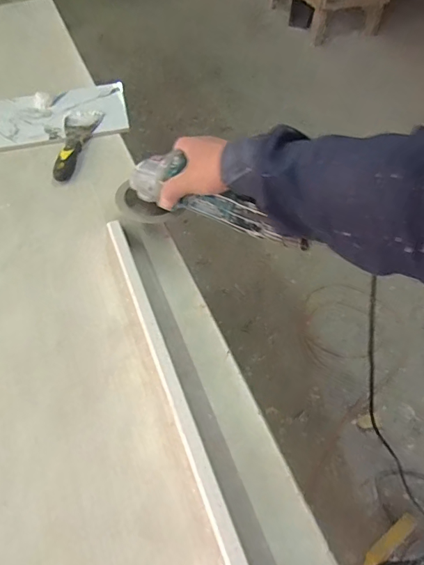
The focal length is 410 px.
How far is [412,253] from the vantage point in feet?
1.104

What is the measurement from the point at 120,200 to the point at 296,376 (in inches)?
40.88

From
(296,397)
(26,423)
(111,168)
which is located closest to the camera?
(26,423)

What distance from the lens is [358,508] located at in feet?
3.895

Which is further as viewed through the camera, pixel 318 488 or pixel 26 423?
pixel 318 488

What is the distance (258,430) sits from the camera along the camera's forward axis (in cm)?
44.7

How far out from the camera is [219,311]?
1555mm

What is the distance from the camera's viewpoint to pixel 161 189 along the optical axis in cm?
53.1

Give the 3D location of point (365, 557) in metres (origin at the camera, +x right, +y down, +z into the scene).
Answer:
(0.407, 0.731, 1.101)

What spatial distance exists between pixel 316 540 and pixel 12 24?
1373 millimetres

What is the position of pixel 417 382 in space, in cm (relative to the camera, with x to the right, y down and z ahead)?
(71.6, 35.0, 146.0)

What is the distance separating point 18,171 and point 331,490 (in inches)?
46.15

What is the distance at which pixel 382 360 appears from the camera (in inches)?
58.71

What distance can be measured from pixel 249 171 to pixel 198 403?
0.263m

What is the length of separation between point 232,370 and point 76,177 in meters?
0.437

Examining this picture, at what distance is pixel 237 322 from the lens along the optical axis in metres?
1.542

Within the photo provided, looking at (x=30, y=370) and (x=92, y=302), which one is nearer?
(x=30, y=370)

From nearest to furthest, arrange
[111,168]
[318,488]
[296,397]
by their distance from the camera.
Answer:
[111,168], [318,488], [296,397]

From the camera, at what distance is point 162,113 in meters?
2.373

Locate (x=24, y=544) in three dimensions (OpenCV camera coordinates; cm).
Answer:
(-17.7, 24.7, 38.1)

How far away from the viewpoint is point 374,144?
0.383 meters

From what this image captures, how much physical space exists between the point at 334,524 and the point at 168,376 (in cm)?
99.3

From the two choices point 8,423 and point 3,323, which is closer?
point 8,423
